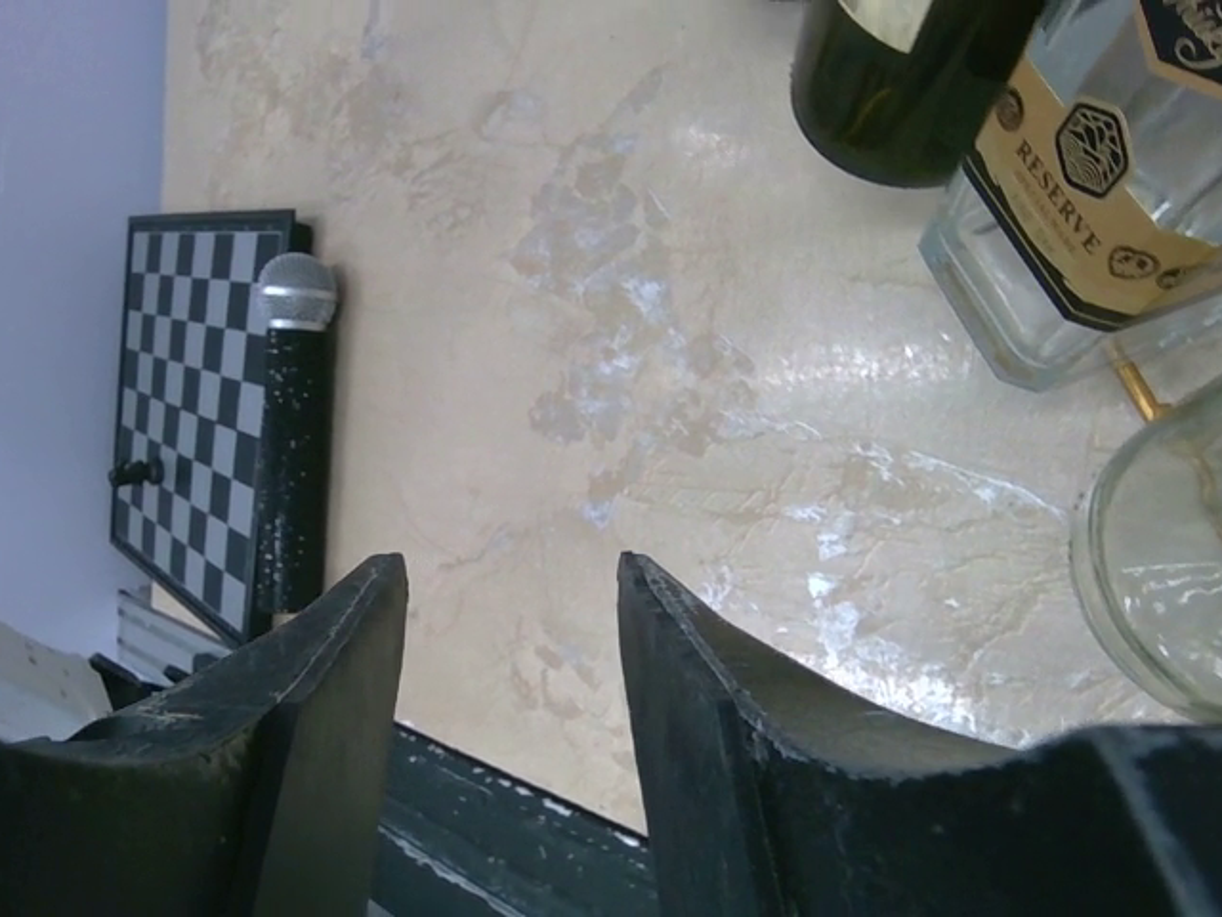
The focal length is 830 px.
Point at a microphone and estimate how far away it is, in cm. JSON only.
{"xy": [293, 295], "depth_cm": 51.2}
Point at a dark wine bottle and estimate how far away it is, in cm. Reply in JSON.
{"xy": [905, 62], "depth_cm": 20.8}
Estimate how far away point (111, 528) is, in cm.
80.6
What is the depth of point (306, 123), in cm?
58.2
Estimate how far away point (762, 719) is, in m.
0.075
